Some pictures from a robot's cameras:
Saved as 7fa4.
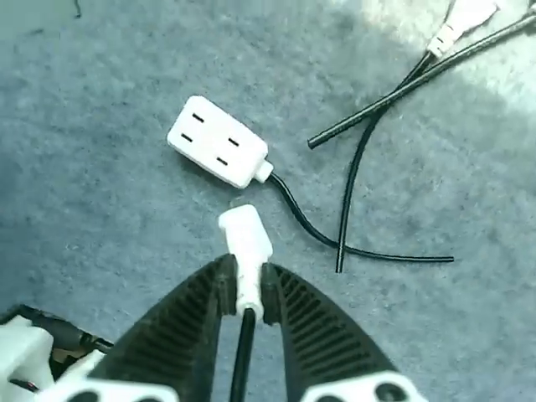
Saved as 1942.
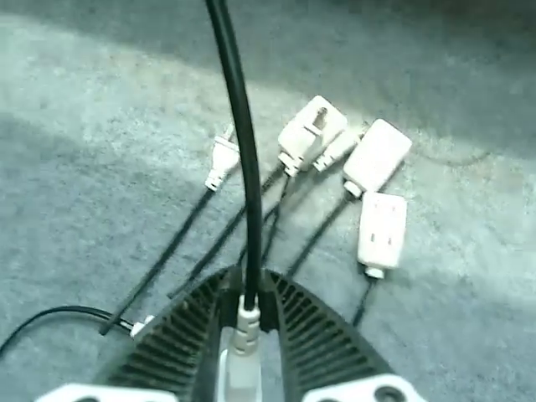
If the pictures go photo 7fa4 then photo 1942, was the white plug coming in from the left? Yes
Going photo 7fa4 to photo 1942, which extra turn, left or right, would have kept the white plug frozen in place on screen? Right
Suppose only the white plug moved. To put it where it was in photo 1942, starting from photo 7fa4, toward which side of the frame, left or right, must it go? Right
